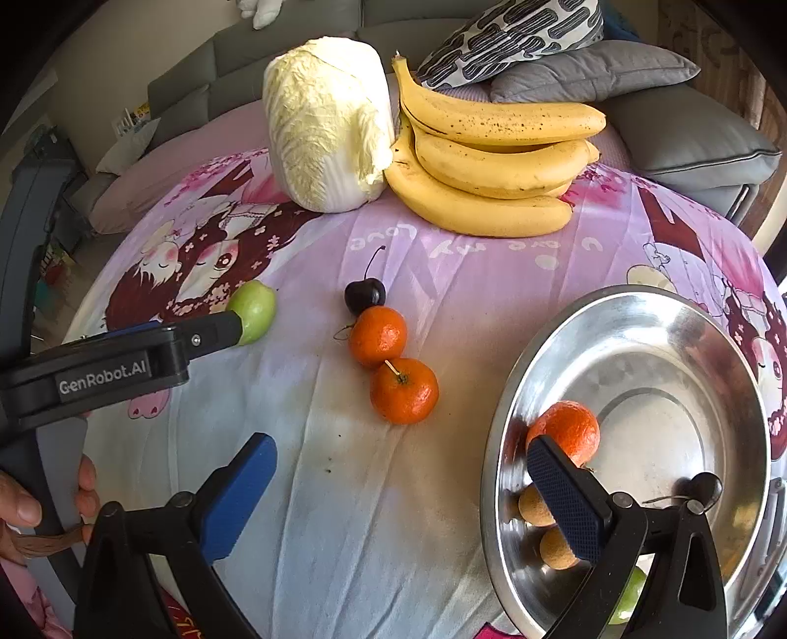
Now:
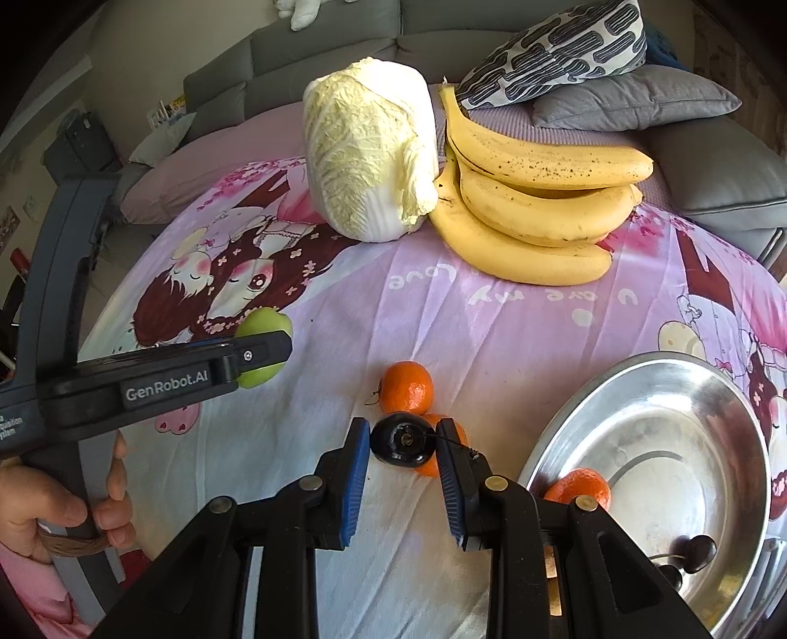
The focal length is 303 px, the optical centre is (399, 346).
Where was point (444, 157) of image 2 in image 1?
[400, 126]
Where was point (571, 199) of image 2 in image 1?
[525, 152]
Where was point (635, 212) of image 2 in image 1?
[594, 172]
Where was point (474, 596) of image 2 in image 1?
[466, 555]
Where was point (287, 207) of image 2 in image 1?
[251, 191]
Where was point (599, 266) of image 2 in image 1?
[559, 216]
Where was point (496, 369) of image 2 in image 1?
[462, 314]
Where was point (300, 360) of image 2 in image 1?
[268, 326]
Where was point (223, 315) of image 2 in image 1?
[191, 297]
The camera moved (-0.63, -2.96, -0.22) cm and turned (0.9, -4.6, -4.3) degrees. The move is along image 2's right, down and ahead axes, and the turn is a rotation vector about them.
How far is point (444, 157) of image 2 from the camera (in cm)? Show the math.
Same point in image 1: (400, 126)
Lens distortion: too large to triangulate
Depth by eye: about 22.0 cm
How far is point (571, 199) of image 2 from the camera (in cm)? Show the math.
Same point in image 1: (525, 152)
Lens distortion: too large to triangulate
Depth by eye: about 18.6 cm
